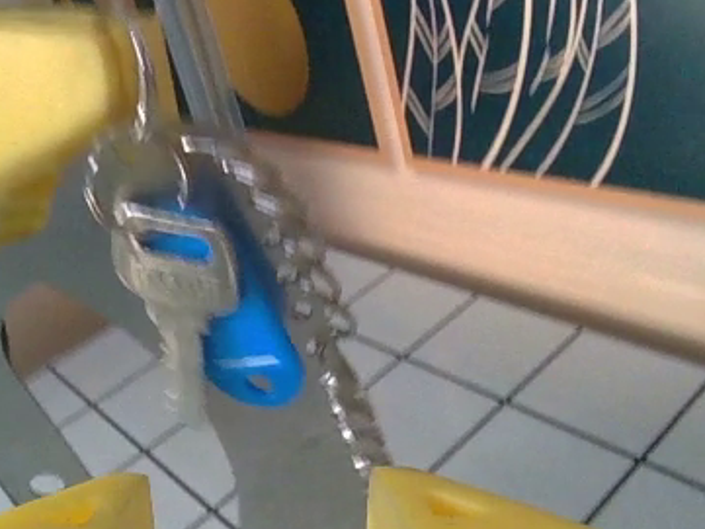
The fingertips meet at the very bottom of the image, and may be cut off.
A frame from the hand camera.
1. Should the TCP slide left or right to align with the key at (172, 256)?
Left.
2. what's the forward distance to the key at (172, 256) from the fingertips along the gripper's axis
6.7 centimeters.
